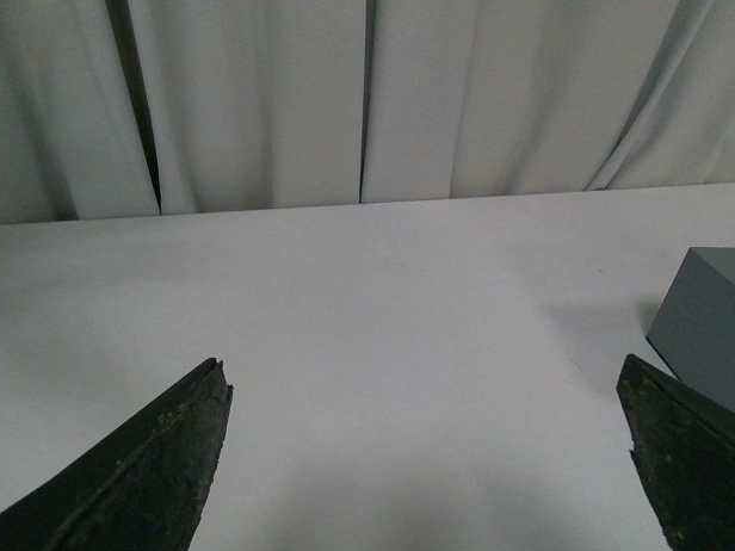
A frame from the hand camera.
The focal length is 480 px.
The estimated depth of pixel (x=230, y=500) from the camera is 10.0 in.
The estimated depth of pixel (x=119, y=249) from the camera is 18.3 in.
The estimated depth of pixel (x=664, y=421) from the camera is 3.2 in.
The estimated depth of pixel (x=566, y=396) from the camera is 12.6 in.
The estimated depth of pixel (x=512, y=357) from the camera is 13.8 in.
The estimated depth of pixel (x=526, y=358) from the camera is 13.8 in.
